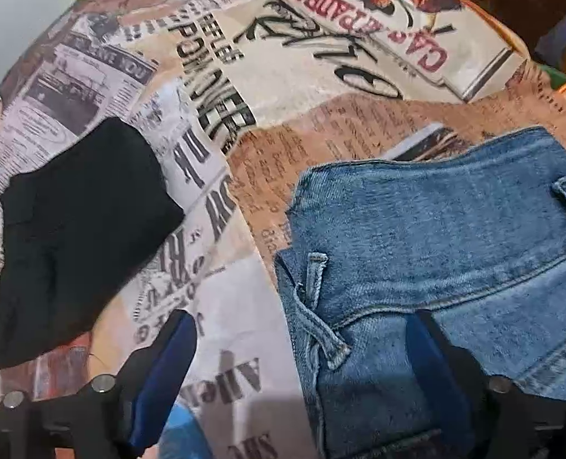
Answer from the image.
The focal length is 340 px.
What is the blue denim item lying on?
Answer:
The blue denim item is lying on a fabric printed with newspaper-style text.
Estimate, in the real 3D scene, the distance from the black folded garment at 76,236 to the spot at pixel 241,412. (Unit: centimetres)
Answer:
They're about 24.6 centimetres apart.
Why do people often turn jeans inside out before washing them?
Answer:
Turning jeans inside out helps keep their color from fading in the wash.
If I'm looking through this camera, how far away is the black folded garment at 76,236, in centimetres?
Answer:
28.9 centimetres from the camera.
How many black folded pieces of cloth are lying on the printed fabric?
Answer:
There is one black folded piece of cloth.
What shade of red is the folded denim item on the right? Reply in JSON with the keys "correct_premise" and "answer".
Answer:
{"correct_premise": false, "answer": "The denim item on the right is blue, not red."}
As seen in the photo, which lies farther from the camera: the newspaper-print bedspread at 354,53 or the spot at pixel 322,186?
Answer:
The newspaper-print bedspread at 354,53 is farther.
